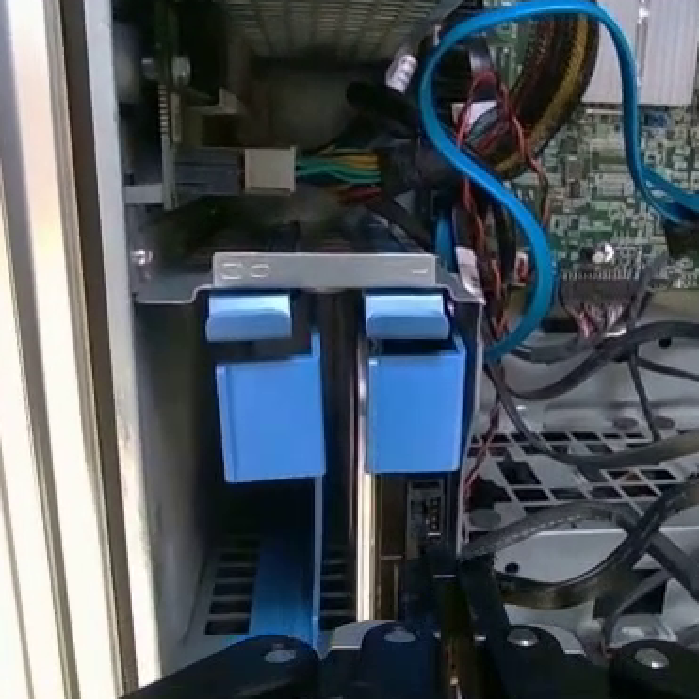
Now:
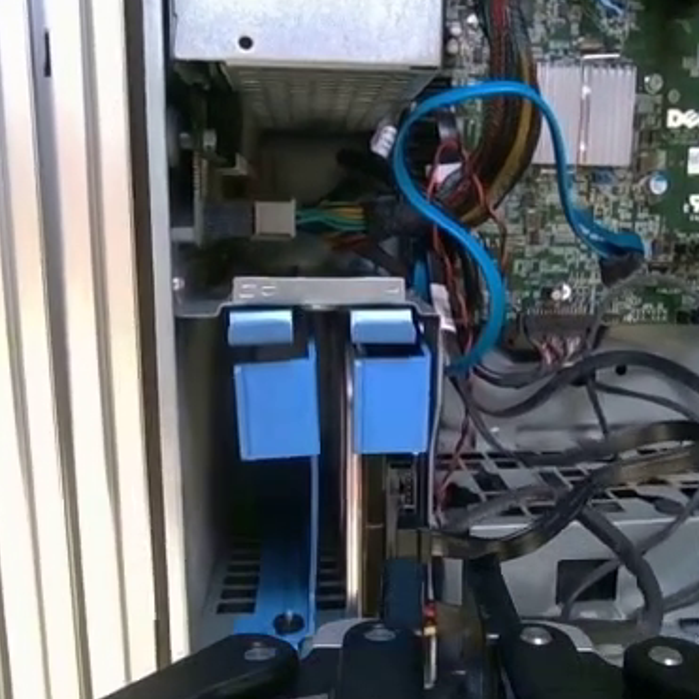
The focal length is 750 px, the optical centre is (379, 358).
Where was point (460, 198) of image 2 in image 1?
[494, 144]
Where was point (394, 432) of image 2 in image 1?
[417, 443]
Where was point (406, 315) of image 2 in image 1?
[436, 302]
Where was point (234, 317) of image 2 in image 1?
[215, 304]
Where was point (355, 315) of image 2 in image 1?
[370, 301]
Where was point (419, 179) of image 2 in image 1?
[446, 121]
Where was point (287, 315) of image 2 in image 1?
[283, 301]
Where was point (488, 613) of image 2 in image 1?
on the gripper
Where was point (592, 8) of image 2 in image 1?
out of view
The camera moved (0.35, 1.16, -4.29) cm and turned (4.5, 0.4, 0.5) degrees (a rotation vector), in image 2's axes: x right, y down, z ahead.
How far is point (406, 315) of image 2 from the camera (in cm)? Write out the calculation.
Same point in image 1: (436, 302)
Lens distortion: small
With the camera's turn undone = (436, 302) rotated by (-4.5, -0.4, -0.5) degrees = (430, 361)
Shift in y = 361 − 315 = 46 px
Pixels from centre = 361 − 358 = 3 px
Depth = (focal length × move down − pixels from centre × move ahead) ÷ shift = (750 × 1.16 − 3 × (-4.29)) ÷ 46 = (870 − (-12.87)) ÷ 46 = 882.87 ÷ 46 = 19.2 cm
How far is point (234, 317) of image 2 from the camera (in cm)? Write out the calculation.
Same point in image 1: (215, 304)
Lens distortion: small
With the camera's turn undone = (215, 304) rotated by (-4.5, -0.4, -0.5) degrees = (210, 364)
Shift in y = 364 − 317 = 47 px
Pixels from centre = 364 − 358 = 6 px
Depth = (focal length × move down − pixels from centre × move ahead) ÷ shift = (750 × 1.16 − 6 × (-4.29)) ÷ 47 = (870 − (-25.74)) ÷ 47 = 895.74 ÷ 47 = 19.1 cm
